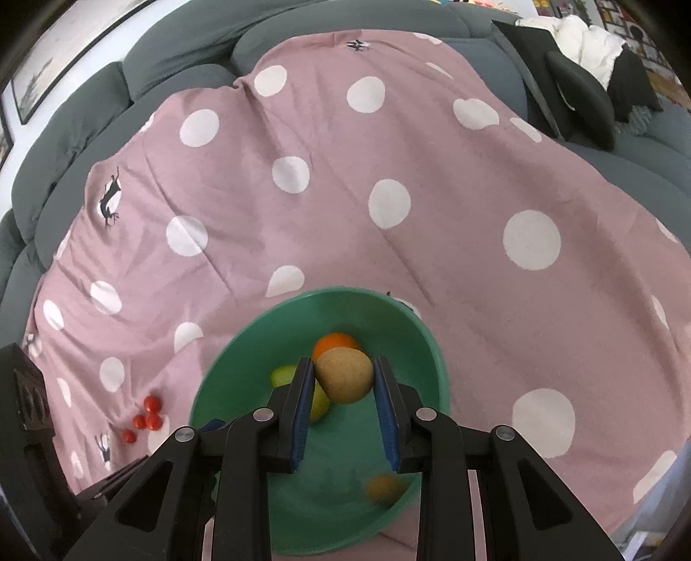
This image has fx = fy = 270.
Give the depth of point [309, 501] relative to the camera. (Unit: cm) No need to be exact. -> Somewhere near 17 cm.
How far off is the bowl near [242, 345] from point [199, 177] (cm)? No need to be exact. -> Just about 28 cm.
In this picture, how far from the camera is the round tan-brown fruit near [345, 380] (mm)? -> Its depth is about 108 mm.
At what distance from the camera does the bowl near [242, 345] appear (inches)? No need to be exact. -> It's roughly 9 in from the lens.
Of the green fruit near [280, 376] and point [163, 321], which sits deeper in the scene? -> Point [163, 321] lies farther out.
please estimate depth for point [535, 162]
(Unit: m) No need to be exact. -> 0.22 m.
